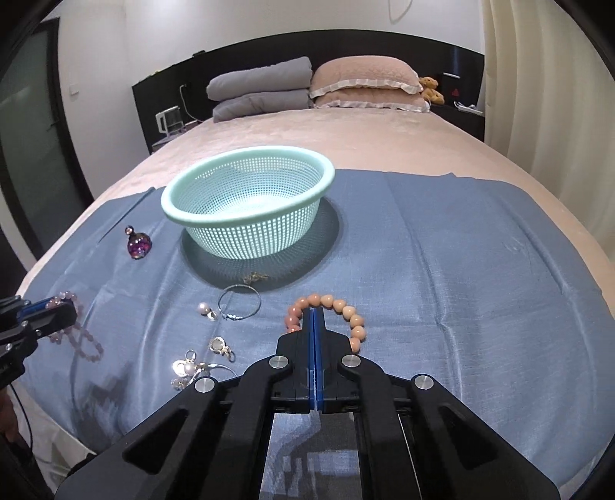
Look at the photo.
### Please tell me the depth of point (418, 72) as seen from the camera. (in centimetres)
Depth: 115.5 centimetres.

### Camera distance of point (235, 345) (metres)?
Roughly 0.186 metres.

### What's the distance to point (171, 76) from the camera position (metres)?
I'd say 1.275 metres.

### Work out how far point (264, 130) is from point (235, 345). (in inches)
Around 30.8 inches.

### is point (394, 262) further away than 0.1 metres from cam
yes

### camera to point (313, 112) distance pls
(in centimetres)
Estimated at 98.8 centimetres.

